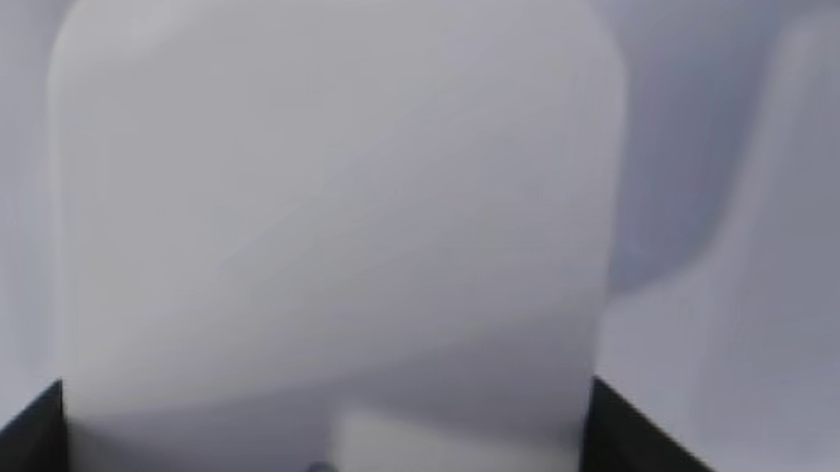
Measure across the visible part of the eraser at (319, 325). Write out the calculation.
Physical size ≈ 6.5 cm
Edges: (59, 325), (598, 325)
Apparent size = 598 − 59 = 539 px
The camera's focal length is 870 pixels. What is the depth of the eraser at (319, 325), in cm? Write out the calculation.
Depth = focal length × physical size / apparent size = 870 × 6.5 / 539 = 10.5 cm
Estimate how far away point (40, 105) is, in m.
0.24
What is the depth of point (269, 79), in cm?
10.0
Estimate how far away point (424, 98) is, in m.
0.10
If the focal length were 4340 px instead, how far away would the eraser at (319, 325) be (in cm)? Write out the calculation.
Depth = focal length × physical size / apparent size = 4340 × 6.5 / 539 = 52.3 cm
